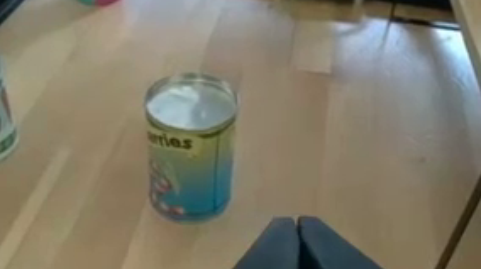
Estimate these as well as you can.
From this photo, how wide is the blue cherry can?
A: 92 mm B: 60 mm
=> B
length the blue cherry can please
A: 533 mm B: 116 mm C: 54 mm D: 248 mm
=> B
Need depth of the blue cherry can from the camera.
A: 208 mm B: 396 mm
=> B
